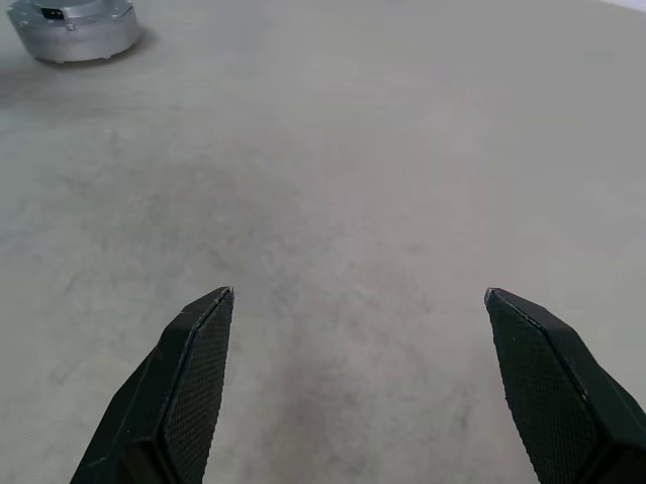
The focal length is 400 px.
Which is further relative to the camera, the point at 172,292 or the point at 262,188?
the point at 262,188

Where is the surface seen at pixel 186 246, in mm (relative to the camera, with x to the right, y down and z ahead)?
(-66, 2, 192)

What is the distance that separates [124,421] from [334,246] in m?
0.141

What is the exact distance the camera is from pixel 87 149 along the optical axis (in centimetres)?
24.8

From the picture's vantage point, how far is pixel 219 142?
25.3 cm

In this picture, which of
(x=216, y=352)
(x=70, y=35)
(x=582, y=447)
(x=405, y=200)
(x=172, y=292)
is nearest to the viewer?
(x=582, y=447)

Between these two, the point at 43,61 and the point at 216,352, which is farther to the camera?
the point at 43,61

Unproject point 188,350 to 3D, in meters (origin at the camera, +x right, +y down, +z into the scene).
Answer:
(-0.025, 0.020, 0.074)

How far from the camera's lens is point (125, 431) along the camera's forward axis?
0.060 meters

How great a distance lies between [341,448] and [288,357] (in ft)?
0.124

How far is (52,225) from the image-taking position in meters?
0.199

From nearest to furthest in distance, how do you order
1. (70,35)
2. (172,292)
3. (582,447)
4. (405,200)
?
(582,447)
(172,292)
(405,200)
(70,35)

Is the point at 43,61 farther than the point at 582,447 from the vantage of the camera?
Yes

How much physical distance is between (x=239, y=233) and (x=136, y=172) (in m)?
0.082

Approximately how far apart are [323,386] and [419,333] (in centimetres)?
4.5

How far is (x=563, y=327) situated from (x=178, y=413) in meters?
0.073

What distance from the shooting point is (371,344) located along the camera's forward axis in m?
0.159

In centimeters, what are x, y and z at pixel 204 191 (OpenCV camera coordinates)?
(-6.5, -2.8, 22.0)

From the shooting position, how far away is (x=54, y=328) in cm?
15.6

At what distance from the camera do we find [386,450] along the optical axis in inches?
5.14

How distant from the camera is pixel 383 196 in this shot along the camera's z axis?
8.76 inches

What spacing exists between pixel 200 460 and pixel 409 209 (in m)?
0.168

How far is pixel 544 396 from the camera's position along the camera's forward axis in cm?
7.6
